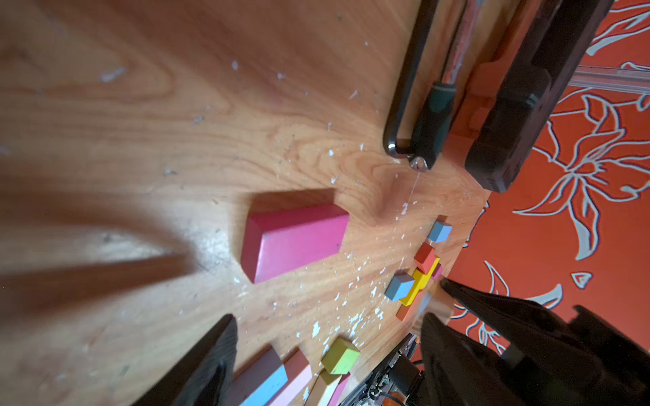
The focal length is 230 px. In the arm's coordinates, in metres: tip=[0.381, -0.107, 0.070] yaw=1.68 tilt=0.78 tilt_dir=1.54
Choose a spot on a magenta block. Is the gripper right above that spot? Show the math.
Magenta block: at (295, 242)
Where the gripper would land: (282, 275)
Error right in the image ≈ 0.010 m
Error up in the image ≈ 0.015 m
Image right, in the arm's axes = (cos(yaw), sin(yaw)) = (cos(1.68), sin(1.68)) = (-0.109, 0.994)
Image up, in the arm's axes = (-sin(yaw), cos(yaw)) = (-0.994, -0.109)
Move = error right * image right + error up * image up = 0.010 * (-0.109, 0.994) + 0.015 * (-0.994, -0.109) = (-0.016, 0.008) m
Target = tip + move = (0.381, -0.107) + (-0.016, 0.008) = (0.365, -0.099) m
Length of the move = sqrt((-0.016)^2 + 0.008^2) = 0.018 m
Lined up (within 0.02 m)? 0.018 < 0.02, so yes
